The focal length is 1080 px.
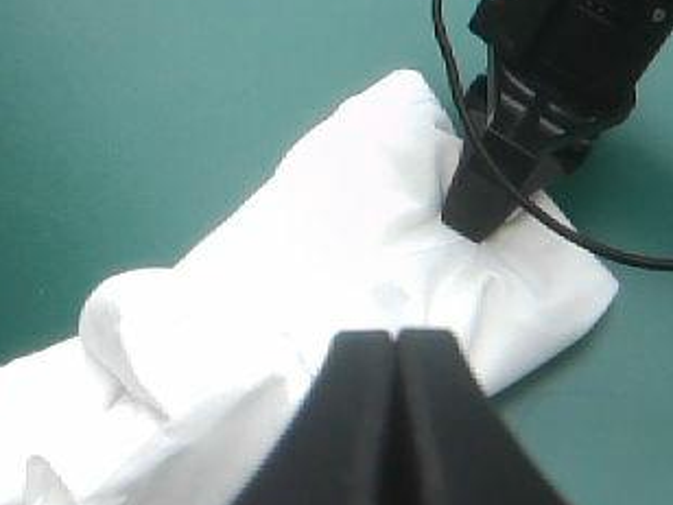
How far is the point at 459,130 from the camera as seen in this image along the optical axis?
50.8cm

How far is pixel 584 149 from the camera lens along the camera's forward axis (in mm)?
449

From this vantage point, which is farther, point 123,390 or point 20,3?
point 20,3

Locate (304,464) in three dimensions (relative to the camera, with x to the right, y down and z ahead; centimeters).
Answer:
(-0.2, 1.7, 9.0)

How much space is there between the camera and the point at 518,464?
9.0cm

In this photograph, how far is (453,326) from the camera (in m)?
0.462

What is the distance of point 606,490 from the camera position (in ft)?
1.468

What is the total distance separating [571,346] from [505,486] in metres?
0.393

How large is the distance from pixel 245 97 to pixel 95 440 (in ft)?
0.585

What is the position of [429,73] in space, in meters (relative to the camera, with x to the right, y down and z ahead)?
(0.045, -0.088, 0.522)

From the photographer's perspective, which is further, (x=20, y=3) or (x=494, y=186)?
(x=20, y=3)

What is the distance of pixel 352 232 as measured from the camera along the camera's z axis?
0.491 metres

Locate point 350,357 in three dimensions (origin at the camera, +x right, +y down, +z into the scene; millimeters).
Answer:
(1, 10, 110)

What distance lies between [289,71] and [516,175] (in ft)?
0.513

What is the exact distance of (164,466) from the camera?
0.383 metres

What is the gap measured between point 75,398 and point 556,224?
0.208 m

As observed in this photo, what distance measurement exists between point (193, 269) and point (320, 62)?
4.88 inches

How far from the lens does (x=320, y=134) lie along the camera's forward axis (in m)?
0.513

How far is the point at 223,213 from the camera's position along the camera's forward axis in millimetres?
508

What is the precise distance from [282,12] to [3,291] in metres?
0.189
